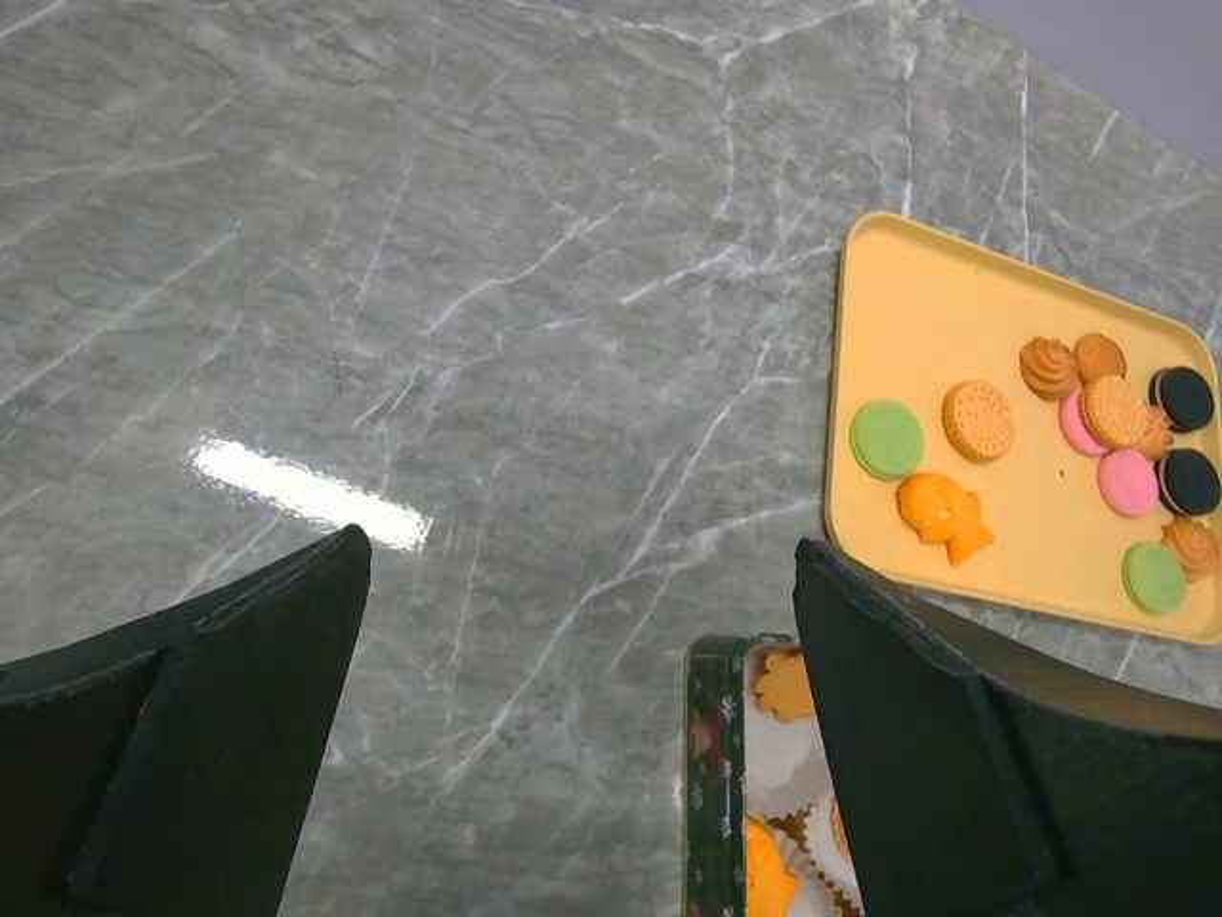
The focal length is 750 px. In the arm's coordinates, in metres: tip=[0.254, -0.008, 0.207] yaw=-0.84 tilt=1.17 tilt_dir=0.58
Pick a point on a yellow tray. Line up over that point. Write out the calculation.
Yellow tray: pixel (940, 310)
Spot straight below the gripper: (442, 610)
Gap right in the picture ≈ 0.288 m
Gap up in the picture ≈ 0.193 m
Picture right, in the arm's axes = (cos(yaw), sin(yaw)) = (cos(-0.84), sin(-0.84)) = (0.667, -0.745)
Picture up, in the arm's axes = (-sin(yaw), cos(yaw)) = (0.745, 0.667)
Move = gap right × picture right + gap up × picture up = 0.288 × (0.667, -0.745) + 0.193 × (0.745, 0.667) = (0.336, -0.086) m
New position = tip + move = (0.254, -0.008) + (0.336, -0.086) = (0.590, -0.094) m
Distance to move = √(0.336² + (-0.086)²) = 0.347 m
Already lined up (within 0.02 m)? 0.347 ≥ 0.02, so no
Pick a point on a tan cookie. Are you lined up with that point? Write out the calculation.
Tan cookie: pixel (783, 688)
Spot straight below the gripper: (442, 610)
Gap right in the picture ≈ 0.158 m
Gap up in the picture ≈ -0.032 m
Picture right, in the arm's axes = (cos(yaw), sin(yaw)) = (cos(-0.84), sin(-0.84)) = (0.667, -0.745)
Picture up, in the arm's axes = (-sin(yaw), cos(yaw)) = (0.745, 0.667)
Move = gap right × picture right + gap up × picture up = 0.158 × (0.667, -0.745) + (-0.032) × (0.745, 0.667) = (0.082, -0.139) m
New position = tip + move = (0.254, -0.008) + (0.082, -0.139) = (0.336, -0.147) m
Distance to move = √(0.082² + (-0.139)²) = 0.161 m
Lined up (within 0.02 m)? 0.161 ≥ 0.02, so no
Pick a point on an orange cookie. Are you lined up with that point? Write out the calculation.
Orange cookie: pixel (978, 419)
Spot straight below the gripper: (442, 610)
Gap right in the picture ≈ 0.299 m
Gap up in the picture ≈ 0.120 m
Picture right, in the arm's axes = (cos(yaw), sin(yaw)) = (cos(-0.84), sin(-0.84)) = (0.667, -0.745)
Picture up, in the arm's axes = (-sin(yaw), cos(yaw)) = (0.745, 0.667)
Move = gap right × picture right + gap up × picture up = 0.299 × (0.667, -0.745) + 0.120 × (0.745, 0.667) = (0.289, -0.143) m
New position = tip + move = (0.254, -0.008) + (0.289, -0.143) = (0.543, -0.151) m
Distance to move = √(0.289² + (-0.143)²) = 0.322 m
Lined up (within 0.02 m)? 0.322 ≥ 0.02, so no
